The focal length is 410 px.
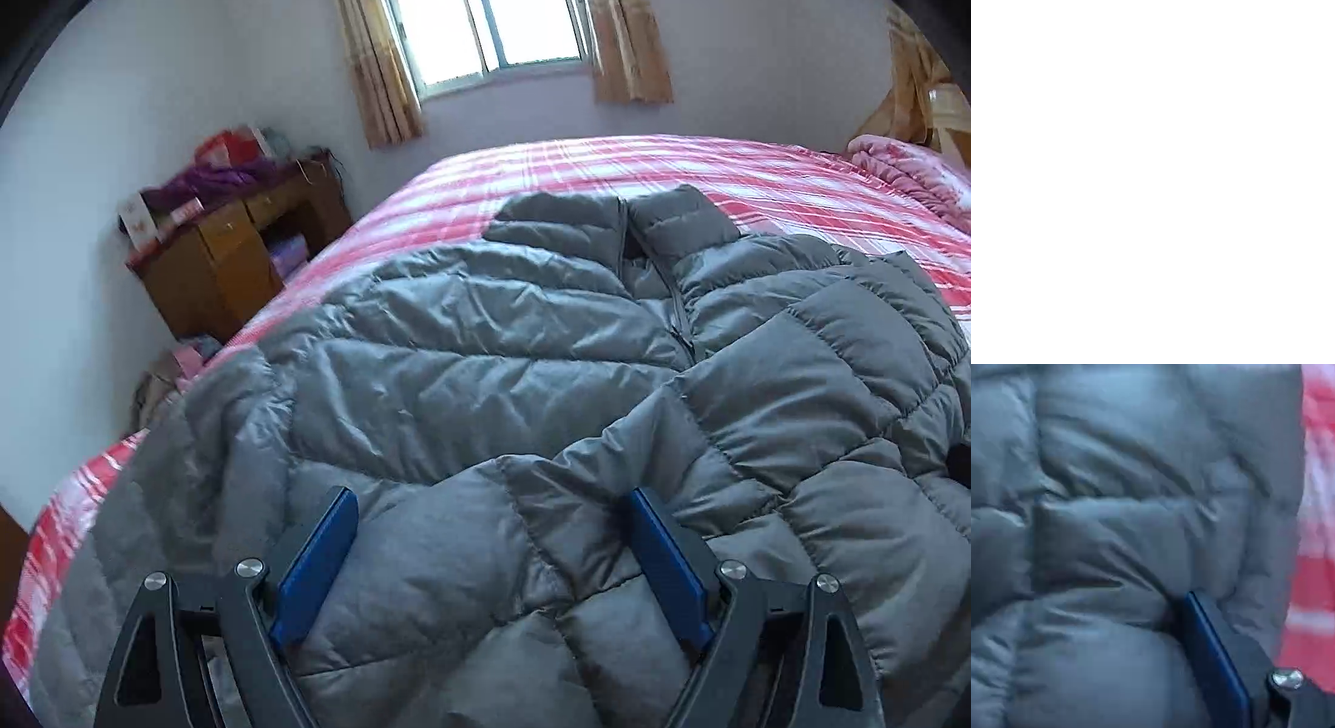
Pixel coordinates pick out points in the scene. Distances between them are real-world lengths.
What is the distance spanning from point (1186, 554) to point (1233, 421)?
7.1cm

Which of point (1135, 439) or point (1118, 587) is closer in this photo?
point (1118, 587)

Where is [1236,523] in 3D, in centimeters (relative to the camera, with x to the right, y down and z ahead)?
(2.8, -0.7, 13.6)

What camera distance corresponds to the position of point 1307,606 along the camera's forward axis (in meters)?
0.162

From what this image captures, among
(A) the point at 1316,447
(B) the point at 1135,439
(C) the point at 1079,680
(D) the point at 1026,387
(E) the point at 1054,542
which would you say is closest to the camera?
(C) the point at 1079,680

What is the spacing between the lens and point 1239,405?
171 mm

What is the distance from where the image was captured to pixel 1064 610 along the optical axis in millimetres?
113

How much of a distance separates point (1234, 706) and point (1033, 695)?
49 millimetres

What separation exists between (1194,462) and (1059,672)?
8.5cm

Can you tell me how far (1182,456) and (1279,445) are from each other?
0.046 meters

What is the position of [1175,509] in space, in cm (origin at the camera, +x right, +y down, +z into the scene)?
(0.7, -1.2, 13.1)

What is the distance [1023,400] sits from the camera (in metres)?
0.162

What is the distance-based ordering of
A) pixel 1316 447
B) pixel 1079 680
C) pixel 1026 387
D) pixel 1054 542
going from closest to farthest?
1. pixel 1079 680
2. pixel 1054 542
3. pixel 1026 387
4. pixel 1316 447

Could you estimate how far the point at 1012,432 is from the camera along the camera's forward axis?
148 mm

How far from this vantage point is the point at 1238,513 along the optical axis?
138 millimetres

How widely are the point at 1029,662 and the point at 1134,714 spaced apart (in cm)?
3.1

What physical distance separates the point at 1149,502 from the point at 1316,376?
24.4 centimetres

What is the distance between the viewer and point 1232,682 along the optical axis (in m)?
0.083

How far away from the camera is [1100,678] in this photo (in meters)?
0.100

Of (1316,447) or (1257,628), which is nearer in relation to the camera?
(1257,628)

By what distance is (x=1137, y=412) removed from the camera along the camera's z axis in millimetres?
156

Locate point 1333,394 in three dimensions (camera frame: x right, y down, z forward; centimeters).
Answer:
(14.2, -10.6, 27.8)

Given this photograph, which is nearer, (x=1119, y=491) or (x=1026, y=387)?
(x=1119, y=491)
